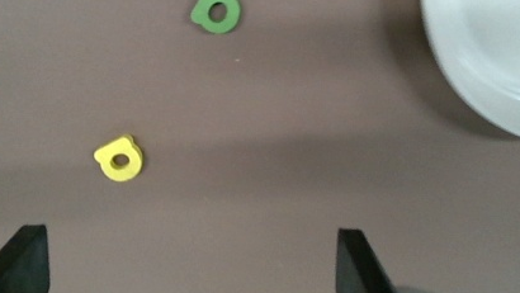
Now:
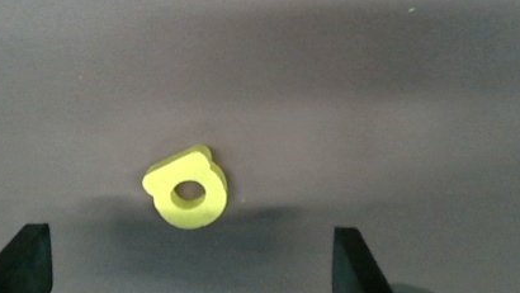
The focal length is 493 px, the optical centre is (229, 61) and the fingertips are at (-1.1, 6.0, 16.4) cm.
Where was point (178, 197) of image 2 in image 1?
[114, 163]
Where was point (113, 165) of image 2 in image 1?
[76, 146]
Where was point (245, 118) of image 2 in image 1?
[150, 118]
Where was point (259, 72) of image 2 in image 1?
[156, 93]
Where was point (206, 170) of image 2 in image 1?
[129, 148]
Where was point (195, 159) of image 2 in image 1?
[123, 141]
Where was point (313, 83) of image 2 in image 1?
[186, 98]
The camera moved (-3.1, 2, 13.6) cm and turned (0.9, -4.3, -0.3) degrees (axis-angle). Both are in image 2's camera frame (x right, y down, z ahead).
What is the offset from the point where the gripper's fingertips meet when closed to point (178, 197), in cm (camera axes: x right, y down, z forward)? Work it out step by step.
In image 1: (114, 163)
Lens distortion: small
With the camera's turn undone = (114, 163) rotated by (-0.9, 4.3, 0.3) degrees = (152, 169)
Shift in y = 169 - 197 = -28 px
Pixels from centre = 169 - 61 = 108 px
Depth = (focal length · move down - pixels from centre · move ahead) / shift = (493 · 2 - 108 · 13.6) / (-28) = (986 - 1468.8) / (-28) = -482.8 / (-28) = 17.2 cm
Right of the camera = (x - centre x) · depth / focal length = (178 - 229) · 17.2 / 493 = -1.8 cm
Down from the camera = (y - centre y) · depth / focal length = (197 - 61) · 17.2 / 493 = 4.7 cm
From the fingertips = (right, down, depth) - fingertips = (-1.8, 4.7, 17.2) - (-1.1, 6.0, 16.4) = (-0.7, -1.3, 0.8) cm
Between the fingers? maybe
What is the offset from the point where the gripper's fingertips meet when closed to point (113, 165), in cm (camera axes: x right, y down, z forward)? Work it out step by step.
In image 1: (76, 146)
Lens distortion: small, but there's too little parallax to triangulate reliably
Depth by eye ≈ 16.8 cm
Right of the camera = (x - centre x) · depth / focal length = (113 - 229) · 16.8 / 493 = -4.0 cm
Down from the camera = (y - centre y) · depth / focal length = (165 - 61) · 16.8 / 493 = 3.5 cm
From the fingertips = (right, down, depth) - fingertips = (-4.0, 3.5, 16.8) - (-1.1, 6.0, 16.4) = (-2.9, -2.5, 0.4) cm
Between the fingers? no
